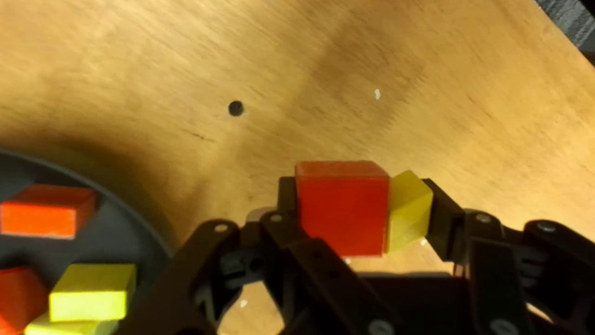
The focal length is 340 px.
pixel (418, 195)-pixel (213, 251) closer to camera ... Pixel (213, 251).
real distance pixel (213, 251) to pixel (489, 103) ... 20.9 centimeters.
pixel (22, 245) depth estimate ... 19.9 centimeters.
